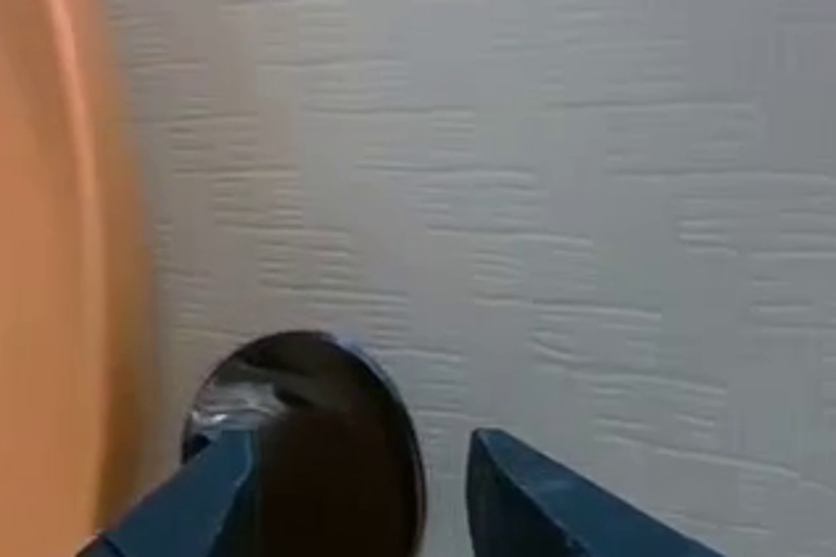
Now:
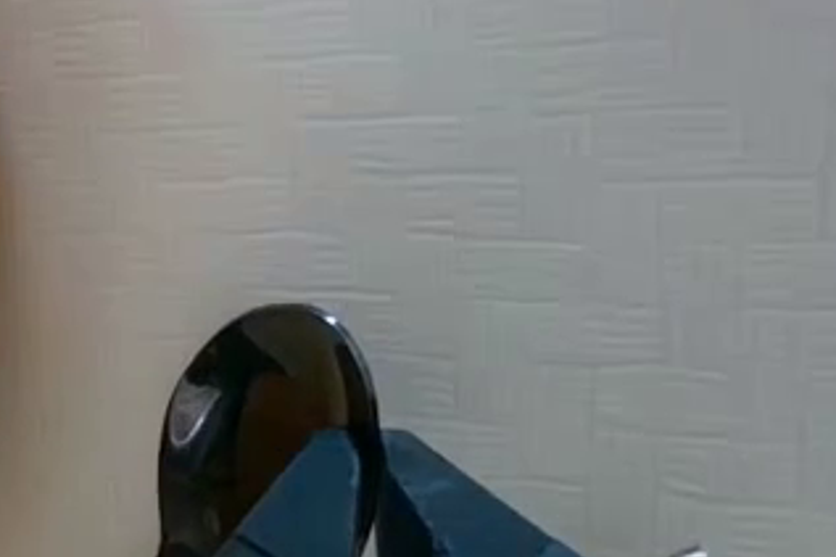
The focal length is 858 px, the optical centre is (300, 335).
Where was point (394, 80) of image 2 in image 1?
[543, 257]
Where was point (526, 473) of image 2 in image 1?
out of view
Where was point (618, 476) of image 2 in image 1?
out of view
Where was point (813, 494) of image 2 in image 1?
out of view
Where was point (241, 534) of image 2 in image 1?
on the gripper
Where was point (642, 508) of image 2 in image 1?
out of view
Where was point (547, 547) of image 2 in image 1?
on the gripper
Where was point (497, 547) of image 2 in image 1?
on the gripper
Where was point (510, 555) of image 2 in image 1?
on the gripper
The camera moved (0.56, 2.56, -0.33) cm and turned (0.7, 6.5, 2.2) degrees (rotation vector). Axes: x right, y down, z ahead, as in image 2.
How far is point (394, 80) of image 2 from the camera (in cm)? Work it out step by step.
Match in image 1: (543, 257)
Lens distortion: small
Corrected for the turn = (543, 257) rotated by (-0.7, -6.5, -2.2) degrees = (438, 262)
Shift in y = 262 - 80 = 182 px
Pixels from centre = 262 - 335 = -73 px
Depth = (focal length × move down - pixels from centre × move ahead) / shift = (858 × 2.56 - (-73) × (-0.33)) / 182 = (2196.48 - 24.09) / 182 = 2172.39 / 182 = 11.9 cm
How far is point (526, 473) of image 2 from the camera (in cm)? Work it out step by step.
Match in image 1: out of view, so can't triangulate
Depth by eye ≈ 11.8 cm
